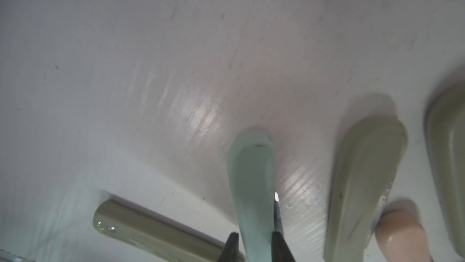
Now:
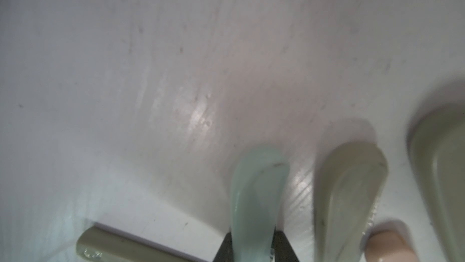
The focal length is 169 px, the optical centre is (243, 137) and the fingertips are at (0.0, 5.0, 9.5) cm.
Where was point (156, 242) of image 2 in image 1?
[171, 218]
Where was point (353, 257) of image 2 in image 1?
[365, 235]
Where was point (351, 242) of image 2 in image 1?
[365, 218]
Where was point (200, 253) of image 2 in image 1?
[213, 231]
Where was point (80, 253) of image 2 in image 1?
[95, 226]
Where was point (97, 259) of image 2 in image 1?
[111, 232]
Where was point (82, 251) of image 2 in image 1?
[96, 224]
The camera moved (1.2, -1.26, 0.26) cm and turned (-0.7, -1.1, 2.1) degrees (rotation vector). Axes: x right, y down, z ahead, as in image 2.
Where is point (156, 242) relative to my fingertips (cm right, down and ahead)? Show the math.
Match in image 1: (171, 218)
Lens distortion: small
Without the rotation = (171, 218) rotated by (0.7, 1.1, -2.1) degrees = (178, 217)
Parallax in y = 217 - 242 = -25 px
Pixels from centre = 217 - 137 = 80 px
Depth = (focal length × move down - pixels from centre × move ahead) / parallax = (169 × (-1.26) - 80 × 0.26) / (-25) = (-212.94 - 20.8) / (-25) = -233.74 / (-25) = 9.3 cm
Right of the camera ≈ -4.9 cm
Down from the camera ≈ 5.4 cm
Offset = (right, down, depth) - fingertips = (-4.9, 5.4, 9.3) - (0.0, 5.0, 9.5) = (-4.9, 0.4, -0.2) cm
Between the fingers? maybe
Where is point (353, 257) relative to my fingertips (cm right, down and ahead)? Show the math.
Match in image 1: (365, 235)
Lens distortion: small
Without the rotation = (365, 235) rotated by (0.7, 1.1, -2.1) degrees = (373, 229)
Parallax in y = 229 - 257 = -28 px
Pixels from centre = 229 - 137 = 92 px
Depth = (focal length × move down - pixels from centre × move ahead) / parallax = (169 × (-1.26) - 92 × 0.26) / (-28) = (-212.94 - 23.92) / (-28) = -236.86 / (-28) = 8.5 cm
Right of the camera ≈ 5.5 cm
Down from the camera ≈ 5.6 cm
Offset = (right, down, depth) - fingertips = (5.5, 5.6, 8.5) - (0.0, 5.0, 9.5) = (5.5, 0.6, -1.0) cm
Between the fingers? no
